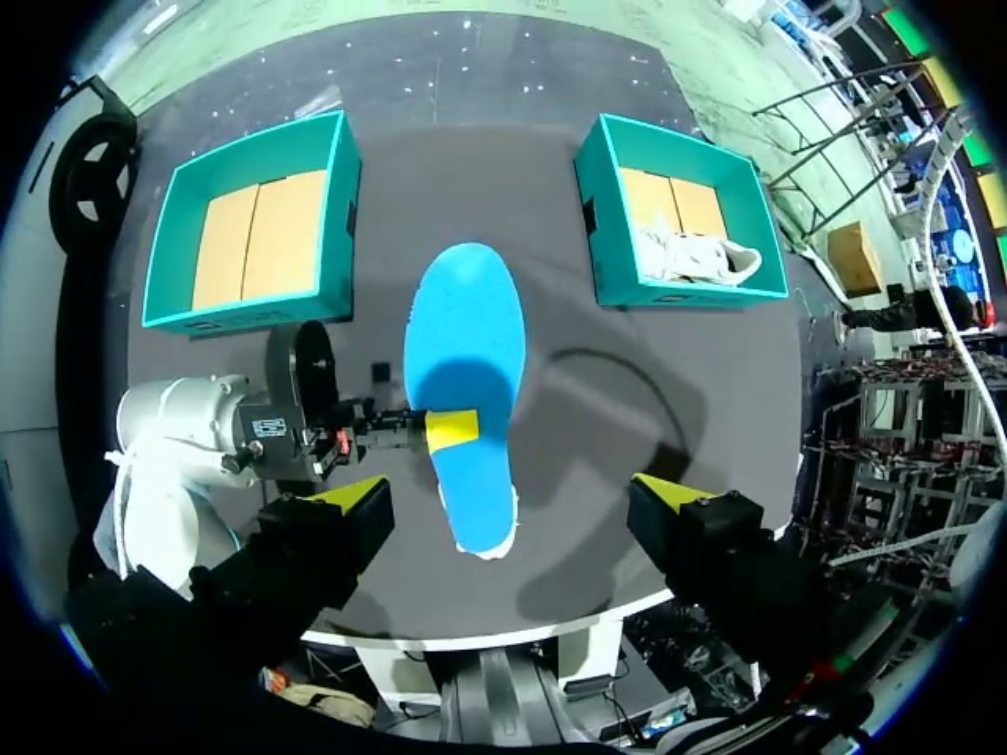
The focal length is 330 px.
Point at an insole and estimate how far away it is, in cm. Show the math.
Location: (463, 357)
Edges: (409, 399), (515, 399)
Size in the image = 515 - 409 = 106 px
Real size ≈ 7.6 cm
Depth = focal length × real size / size in the image = 330 × 7.6 / 106 = 23.7 cm
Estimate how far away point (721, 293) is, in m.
0.447
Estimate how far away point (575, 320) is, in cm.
53.2
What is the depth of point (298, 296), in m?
0.333
